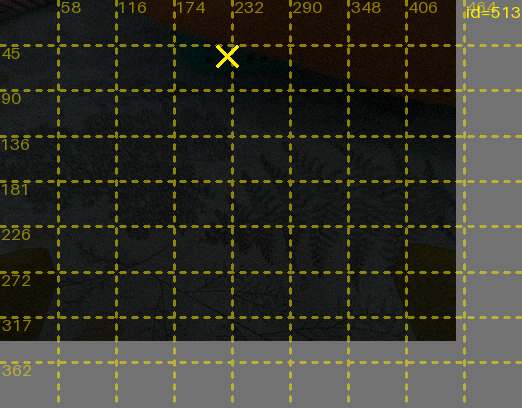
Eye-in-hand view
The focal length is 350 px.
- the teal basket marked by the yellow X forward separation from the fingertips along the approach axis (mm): 195
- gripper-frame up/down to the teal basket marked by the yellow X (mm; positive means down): -13
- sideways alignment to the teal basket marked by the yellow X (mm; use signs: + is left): -5
